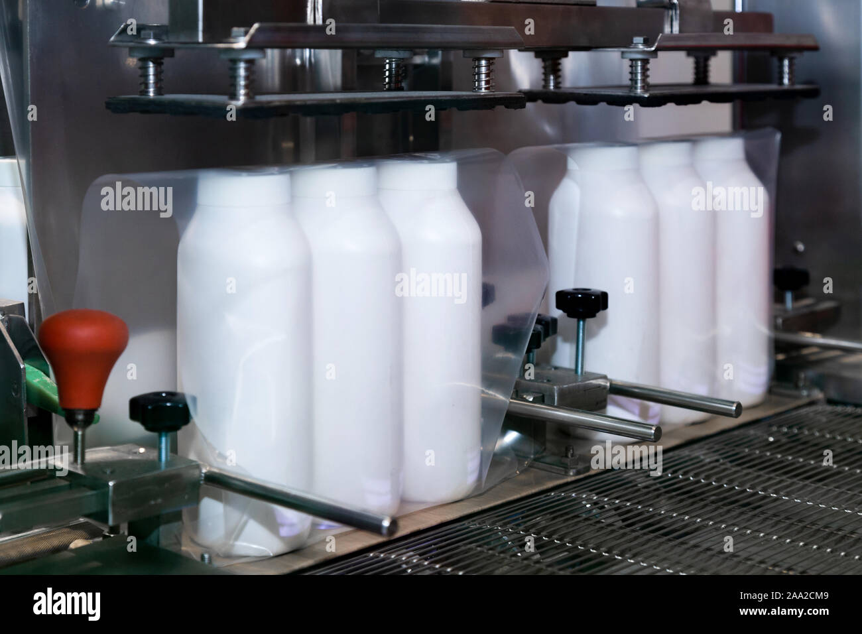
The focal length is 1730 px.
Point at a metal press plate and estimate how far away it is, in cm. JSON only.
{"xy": [315, 105], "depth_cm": 101.7}
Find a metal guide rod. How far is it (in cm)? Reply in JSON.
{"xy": [299, 502], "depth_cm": 95.0}
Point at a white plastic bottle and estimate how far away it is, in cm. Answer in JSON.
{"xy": [246, 355], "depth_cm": 100.6}
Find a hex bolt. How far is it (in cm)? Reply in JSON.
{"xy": [241, 66], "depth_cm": 99.7}
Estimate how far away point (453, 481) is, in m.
1.12
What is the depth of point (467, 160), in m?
1.12
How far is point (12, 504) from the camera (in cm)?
93.8
